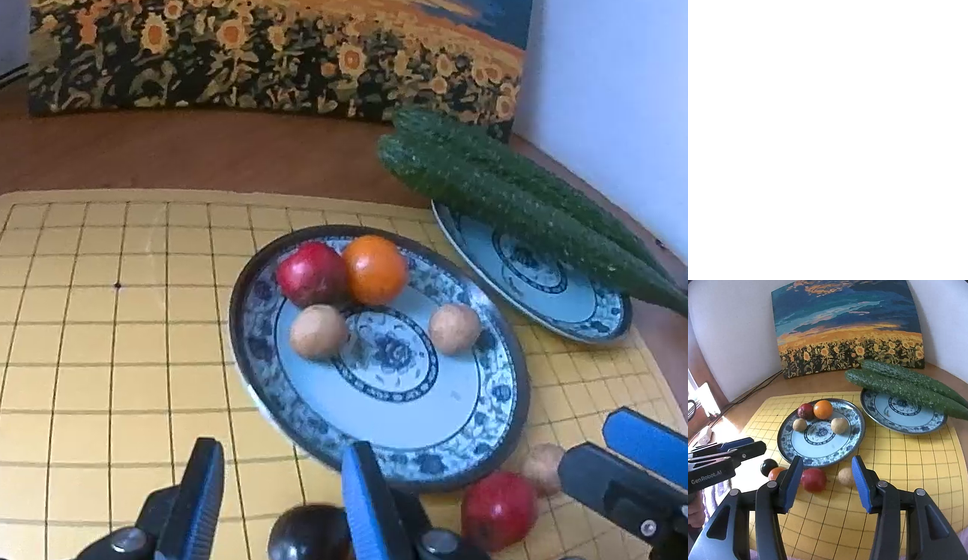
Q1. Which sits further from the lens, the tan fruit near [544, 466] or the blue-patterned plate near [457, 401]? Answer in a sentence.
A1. In this photo, of the blue-patterned plate near [457, 401] and the tan fruit near [544, 466], the more distant one is the blue-patterned plate.

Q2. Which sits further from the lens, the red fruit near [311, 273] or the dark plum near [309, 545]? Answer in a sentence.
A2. In this photo, of the dark plum near [309, 545] and the red fruit near [311, 273], the more distant one is the red fruit.

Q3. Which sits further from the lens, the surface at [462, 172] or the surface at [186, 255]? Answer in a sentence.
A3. In this photo, of the surface at [186, 255] and the surface at [462, 172], the more distant one is the surface at [462, 172].

